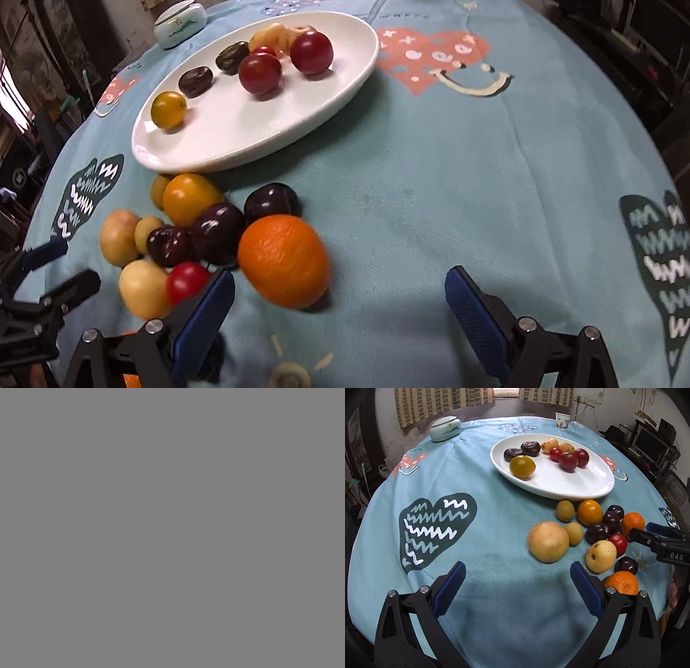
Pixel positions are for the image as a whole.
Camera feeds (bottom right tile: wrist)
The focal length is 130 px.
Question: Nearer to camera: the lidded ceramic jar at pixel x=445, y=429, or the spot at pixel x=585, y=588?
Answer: The spot at pixel x=585, y=588

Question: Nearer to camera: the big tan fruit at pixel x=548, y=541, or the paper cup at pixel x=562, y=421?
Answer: The big tan fruit

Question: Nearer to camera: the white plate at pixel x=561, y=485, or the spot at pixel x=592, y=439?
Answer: The white plate at pixel x=561, y=485

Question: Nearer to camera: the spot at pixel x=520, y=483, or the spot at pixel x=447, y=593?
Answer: The spot at pixel x=447, y=593

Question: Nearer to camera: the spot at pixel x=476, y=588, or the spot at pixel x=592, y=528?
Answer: The spot at pixel x=476, y=588

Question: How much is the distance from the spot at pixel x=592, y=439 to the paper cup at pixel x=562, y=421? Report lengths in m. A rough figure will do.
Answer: About 0.15 m

